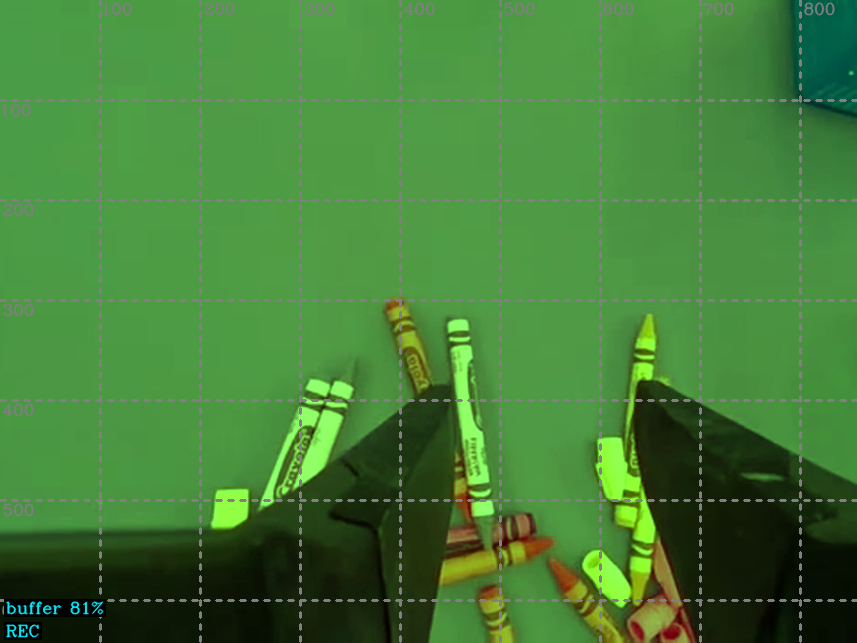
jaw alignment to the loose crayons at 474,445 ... left by 1.6 cm and down by 6.9 cm
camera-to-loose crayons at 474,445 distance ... 22.6 cm
